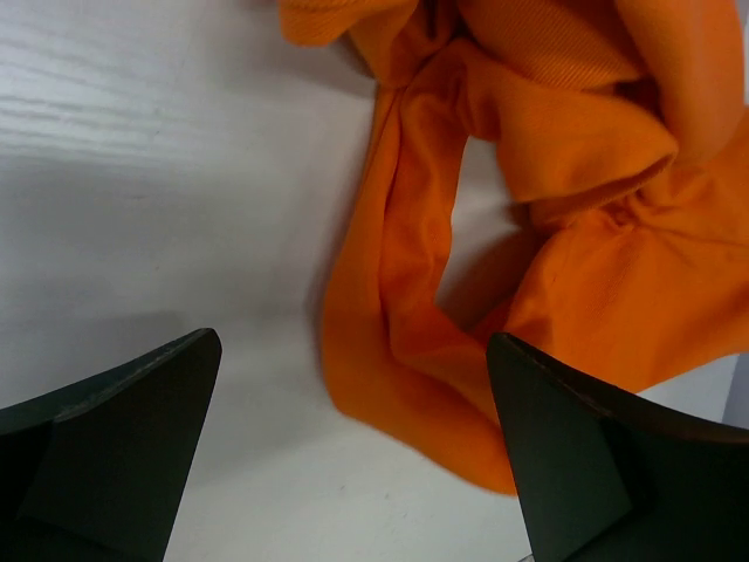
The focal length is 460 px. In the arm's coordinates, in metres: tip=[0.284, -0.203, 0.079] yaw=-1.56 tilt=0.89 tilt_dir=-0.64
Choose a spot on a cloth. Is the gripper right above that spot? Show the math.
Cloth: pixel (606, 102)
Spot straight below the gripper: (271, 302)
Error right in the image ≈ 0.084 m
Error up in the image ≈ 0.077 m
Image right, in the arm's axes = (cos(yaw), sin(yaw)) = (cos(-1.56), sin(-1.56)) = (0.011, -1.000)
Image up, in the arm's axes = (-sin(yaw), cos(yaw)) = (1.000, 0.011)
Move = error right × image right + error up × image up = 0.084 × (0.011, -1.000) + 0.077 × (1.000, 0.011) = (0.078, -0.083) m
Goal = tip + move = (0.284, -0.203) + (0.078, -0.083) = (0.362, -0.286) m
Distance to move = √(0.078² + (-0.083)²) = 0.114 m
Lined up (within 0.02 m)? 0.114 ≥ 0.02, so no
